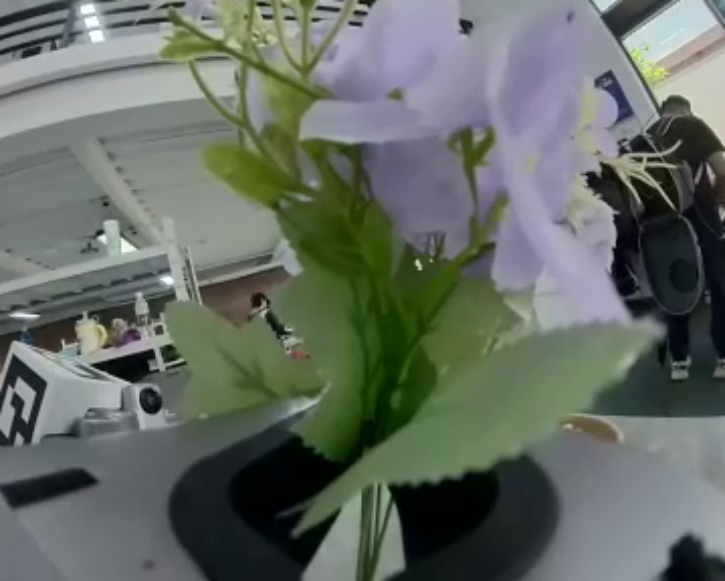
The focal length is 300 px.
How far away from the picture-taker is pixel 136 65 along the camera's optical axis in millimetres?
1222

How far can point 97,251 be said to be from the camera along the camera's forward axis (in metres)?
2.626

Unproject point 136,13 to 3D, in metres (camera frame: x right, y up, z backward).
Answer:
(-1.809, 2.043, -1.432)

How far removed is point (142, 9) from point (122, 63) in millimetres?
1007

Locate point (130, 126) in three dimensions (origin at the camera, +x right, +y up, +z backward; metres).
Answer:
(-1.395, 0.911, -1.381)

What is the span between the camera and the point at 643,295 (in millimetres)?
2176

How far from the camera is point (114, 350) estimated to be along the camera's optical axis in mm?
1237

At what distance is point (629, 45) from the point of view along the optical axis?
160.6 centimetres

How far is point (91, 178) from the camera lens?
2033 mm

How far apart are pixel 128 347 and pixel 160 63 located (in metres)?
1.582

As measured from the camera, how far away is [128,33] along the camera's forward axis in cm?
143.6

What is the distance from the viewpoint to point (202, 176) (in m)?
2.720

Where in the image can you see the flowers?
(419,158)
